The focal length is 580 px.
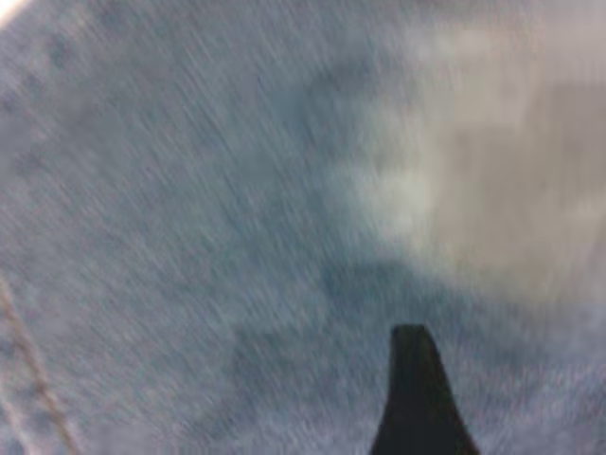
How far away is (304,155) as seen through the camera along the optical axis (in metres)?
0.158

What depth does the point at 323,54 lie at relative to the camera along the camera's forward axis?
0.155m

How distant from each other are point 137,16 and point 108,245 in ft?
0.206

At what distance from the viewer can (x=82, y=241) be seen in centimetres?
16.4

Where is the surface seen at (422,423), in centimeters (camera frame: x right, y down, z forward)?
(1.7, 2.9, 8.8)

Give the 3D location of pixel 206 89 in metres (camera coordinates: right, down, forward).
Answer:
(-0.028, -0.039, 0.158)

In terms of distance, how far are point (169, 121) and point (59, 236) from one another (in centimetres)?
4.5

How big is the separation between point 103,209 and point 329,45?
77mm

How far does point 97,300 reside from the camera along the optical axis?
0.540 feet

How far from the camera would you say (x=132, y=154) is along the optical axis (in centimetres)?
16.1

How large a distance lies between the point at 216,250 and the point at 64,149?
0.050 meters

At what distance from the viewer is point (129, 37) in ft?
0.520

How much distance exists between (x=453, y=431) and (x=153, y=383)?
0.103 meters

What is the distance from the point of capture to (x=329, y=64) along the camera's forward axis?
155 millimetres

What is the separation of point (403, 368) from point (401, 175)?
65 mm

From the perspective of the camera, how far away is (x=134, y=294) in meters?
0.164

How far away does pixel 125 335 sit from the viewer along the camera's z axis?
0.541ft

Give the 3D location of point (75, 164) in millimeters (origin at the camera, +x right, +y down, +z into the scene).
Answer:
(-65, -19, 163)
